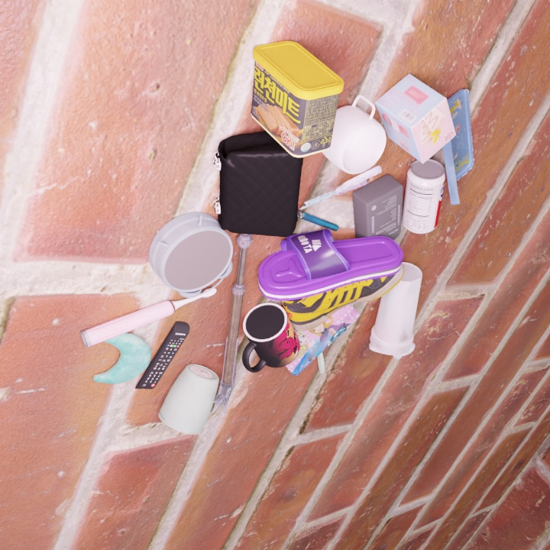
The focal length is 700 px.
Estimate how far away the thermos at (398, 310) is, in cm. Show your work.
Edge pixels: (405, 261), (395, 358)
Real size across the line of sight: about 20.9 cm
Size in the image = sqrt((405 - 395)^2 + (358 - 261)^2) = 98 px
Depth = focal length * real size / size in the image = 700 * 20.9 / 98 = 149.3 cm
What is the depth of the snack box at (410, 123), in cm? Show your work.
Edge pixels: (390, 88), (442, 148)
Real size across the line of sight: about 12.9 cm
Size in the image = sqrt((442 - 390)^2 + (148 - 88)^2) = 79 px
Depth = focal length * real size / size in the image = 700 * 12.9 / 79 = 114.3 cm
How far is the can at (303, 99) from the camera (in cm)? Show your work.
Edge pixels: (296, 42), (296, 157)
Real size across the line of sight: about 15.5 cm
Size in the image = 157 - 42 = 115 px
Depth = focal length * real size / size in the image = 700 * 15.5 / 115 = 94.3 cm
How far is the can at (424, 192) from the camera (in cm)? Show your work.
Edge pixels: (430, 159), (420, 234)
Real size across the line of sight: about 14.3 cm
Size in the image = sqrt((430 - 420)^2 + (234 - 159)^2) = 76 px
Depth = focal length * real size / size in the image = 700 * 14.3 / 76 = 131.7 cm
